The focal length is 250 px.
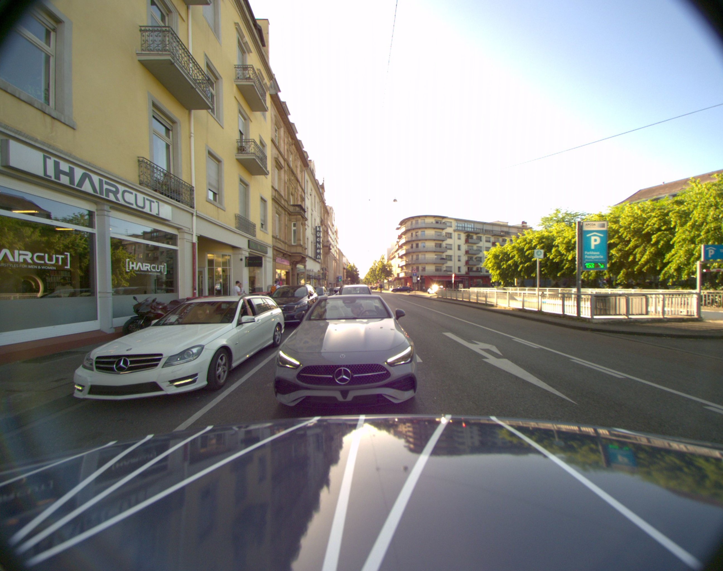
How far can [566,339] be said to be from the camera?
8.01 m

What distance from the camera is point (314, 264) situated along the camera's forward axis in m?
35.9

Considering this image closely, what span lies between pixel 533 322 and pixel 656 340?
13.4 feet

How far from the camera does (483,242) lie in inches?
2693

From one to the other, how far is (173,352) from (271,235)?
1668 centimetres

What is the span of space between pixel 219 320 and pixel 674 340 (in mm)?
12561

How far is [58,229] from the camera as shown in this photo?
5.83m

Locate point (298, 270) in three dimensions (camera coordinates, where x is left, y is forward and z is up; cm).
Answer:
(651, 2585, 177)

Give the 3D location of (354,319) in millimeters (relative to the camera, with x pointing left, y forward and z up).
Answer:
(171, 5115, -630)

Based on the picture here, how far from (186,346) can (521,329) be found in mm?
10463

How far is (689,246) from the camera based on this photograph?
1486cm

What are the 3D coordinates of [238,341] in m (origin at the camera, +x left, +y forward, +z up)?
(2.28, 4.65, -0.97)

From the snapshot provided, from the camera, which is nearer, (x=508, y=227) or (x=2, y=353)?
(x=2, y=353)

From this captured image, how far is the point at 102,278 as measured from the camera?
21.8 ft

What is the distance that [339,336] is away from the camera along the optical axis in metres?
3.71

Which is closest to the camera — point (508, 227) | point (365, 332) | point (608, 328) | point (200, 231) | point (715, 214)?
point (365, 332)

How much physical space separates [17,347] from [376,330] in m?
7.29

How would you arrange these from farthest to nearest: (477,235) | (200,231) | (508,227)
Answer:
(508,227), (477,235), (200,231)

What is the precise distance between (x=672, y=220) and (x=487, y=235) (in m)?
56.6

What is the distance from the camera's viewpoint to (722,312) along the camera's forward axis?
12720 millimetres

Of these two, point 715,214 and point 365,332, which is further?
point 715,214

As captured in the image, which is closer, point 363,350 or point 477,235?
point 363,350

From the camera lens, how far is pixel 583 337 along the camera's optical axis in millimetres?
8232
